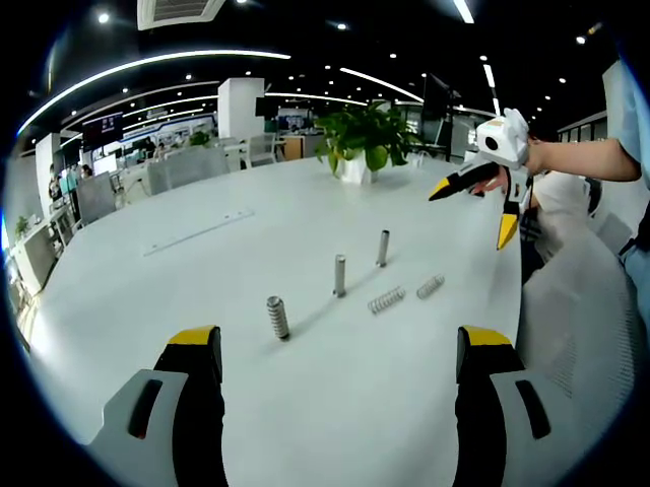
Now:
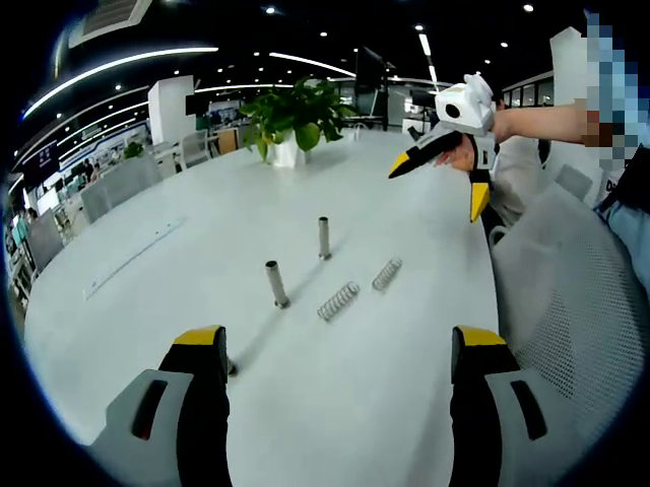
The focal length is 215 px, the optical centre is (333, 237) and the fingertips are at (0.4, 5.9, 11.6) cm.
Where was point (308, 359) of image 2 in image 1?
[352, 340]
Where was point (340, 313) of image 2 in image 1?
[386, 310]
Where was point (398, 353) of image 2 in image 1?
[427, 350]
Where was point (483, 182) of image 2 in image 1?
[513, 213]
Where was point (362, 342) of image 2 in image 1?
[399, 335]
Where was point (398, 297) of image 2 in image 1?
[437, 307]
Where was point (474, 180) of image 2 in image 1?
[506, 211]
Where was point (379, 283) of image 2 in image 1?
[422, 293]
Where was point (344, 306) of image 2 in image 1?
[391, 305]
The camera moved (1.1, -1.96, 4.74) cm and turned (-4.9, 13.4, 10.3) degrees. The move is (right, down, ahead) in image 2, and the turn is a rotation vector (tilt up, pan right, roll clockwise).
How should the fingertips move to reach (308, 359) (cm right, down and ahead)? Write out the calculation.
Match in image 1: (352, 340)
Lens distortion: too large to triangulate
Estimated depth ~ 16.9 cm
Right of the camera ~ -2.3 cm
Down from the camera ~ 11.0 cm
From the fingertips = (right, down, depth) - fingertips = (-2.3, 11.0, 16.9) - (0.4, 5.9, 11.6) = (-2.7, 5.1, 5.3) cm
Between the fingers? no
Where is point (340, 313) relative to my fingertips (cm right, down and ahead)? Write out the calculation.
Match in image 1: (386, 310)
Lens distortion: small
With the camera's turn undone = (386, 310) rotated by (4.9, -13.4, -10.3) degrees = (344, 282)
Disparity in y = 282 - 313 = -31 px
Pixels from centre = 282 - 237 = 45 px
Depth = (focal length * move down - pixels from centre * move ahead) / disparity = (215 * (-1.96) - 45 * 4.74) / (-31) = (-421.4 - 213.3) / (-31) = -634.7 / (-31) = 20.5 cm
Right of the camera ~ 0.7 cm
Down from the camera ~ 7.6 cm
From the fingertips = (right, down, depth) - fingertips = (0.7, 7.6, 20.5) - (0.4, 5.9, 11.6) = (0.3, 1.7, 8.9) cm
Between the fingers? no
